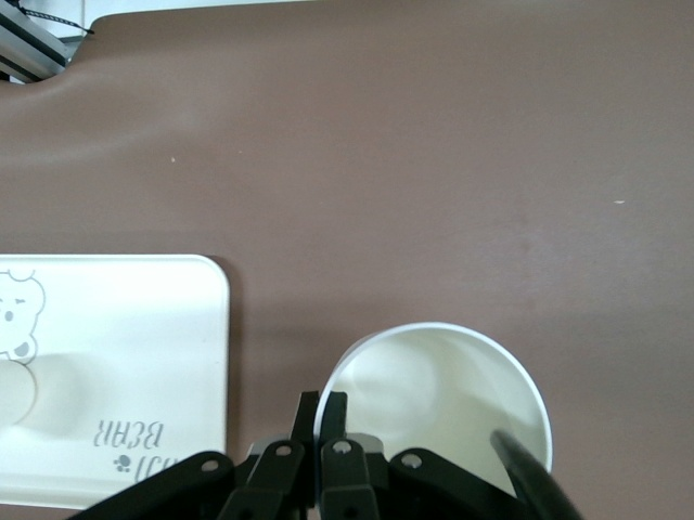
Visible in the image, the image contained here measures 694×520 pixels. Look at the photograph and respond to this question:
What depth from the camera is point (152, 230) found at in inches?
15.04

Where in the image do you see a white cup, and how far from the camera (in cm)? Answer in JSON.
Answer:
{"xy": [439, 395], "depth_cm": 19.3}

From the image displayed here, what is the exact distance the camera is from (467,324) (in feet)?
1.117

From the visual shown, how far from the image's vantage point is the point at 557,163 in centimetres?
34.0

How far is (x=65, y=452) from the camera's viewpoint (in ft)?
1.227

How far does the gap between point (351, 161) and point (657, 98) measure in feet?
0.823

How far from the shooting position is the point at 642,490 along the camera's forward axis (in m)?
0.315

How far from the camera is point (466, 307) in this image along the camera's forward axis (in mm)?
341

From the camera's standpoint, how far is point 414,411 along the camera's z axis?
198 millimetres

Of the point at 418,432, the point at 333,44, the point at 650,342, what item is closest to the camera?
the point at 418,432

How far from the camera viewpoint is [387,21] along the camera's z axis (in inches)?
14.45

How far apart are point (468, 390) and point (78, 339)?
0.361m

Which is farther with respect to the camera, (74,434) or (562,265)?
(74,434)

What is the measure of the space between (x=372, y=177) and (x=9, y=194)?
353 millimetres

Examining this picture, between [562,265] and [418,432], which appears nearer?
[418,432]

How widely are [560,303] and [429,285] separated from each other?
103 millimetres

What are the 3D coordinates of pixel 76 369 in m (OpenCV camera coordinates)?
(-0.249, 0.099, 0.379)

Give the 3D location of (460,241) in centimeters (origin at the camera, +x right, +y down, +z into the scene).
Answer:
(9.1, -1.7, 34.6)
